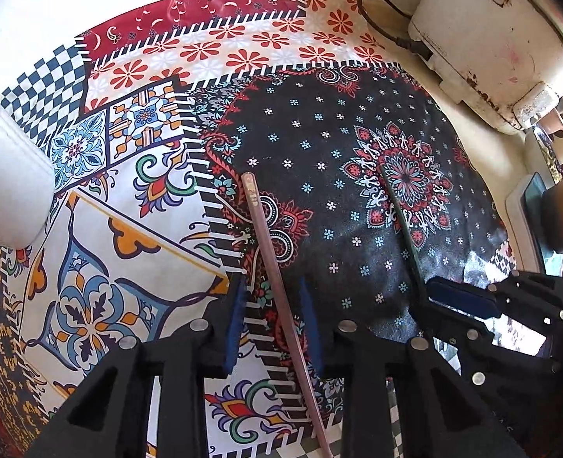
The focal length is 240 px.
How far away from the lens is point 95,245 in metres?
0.118

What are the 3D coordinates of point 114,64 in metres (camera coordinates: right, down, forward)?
(-0.170, -0.167, 0.155)

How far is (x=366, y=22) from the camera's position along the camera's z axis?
0.728ft

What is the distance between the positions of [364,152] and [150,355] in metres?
0.177

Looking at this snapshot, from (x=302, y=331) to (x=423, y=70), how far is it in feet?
1.118

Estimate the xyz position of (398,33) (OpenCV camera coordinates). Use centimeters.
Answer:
(17.1, -27.5, 22.5)

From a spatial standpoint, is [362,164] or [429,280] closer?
[429,280]

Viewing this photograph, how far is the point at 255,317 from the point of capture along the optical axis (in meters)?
0.124

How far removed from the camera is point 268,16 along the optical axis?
7.55 inches

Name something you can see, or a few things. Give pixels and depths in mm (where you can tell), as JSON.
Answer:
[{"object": "white cup", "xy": [1, 187]}, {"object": "pink chopstick", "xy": [270, 265], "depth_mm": 129}, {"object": "black cord", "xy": [369, 21]}, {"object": "patterned cloth", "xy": [180, 54], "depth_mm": 169}, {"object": "worn white appliance", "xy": [501, 39]}]

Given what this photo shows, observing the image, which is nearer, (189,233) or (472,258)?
(189,233)

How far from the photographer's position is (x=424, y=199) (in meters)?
0.163

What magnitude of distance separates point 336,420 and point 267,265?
4.32 inches

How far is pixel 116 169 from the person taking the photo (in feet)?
0.435

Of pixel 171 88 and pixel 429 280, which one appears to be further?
pixel 171 88

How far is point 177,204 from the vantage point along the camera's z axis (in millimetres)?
133

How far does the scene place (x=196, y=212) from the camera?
0.442 ft

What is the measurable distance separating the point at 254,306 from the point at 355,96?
18.7 centimetres
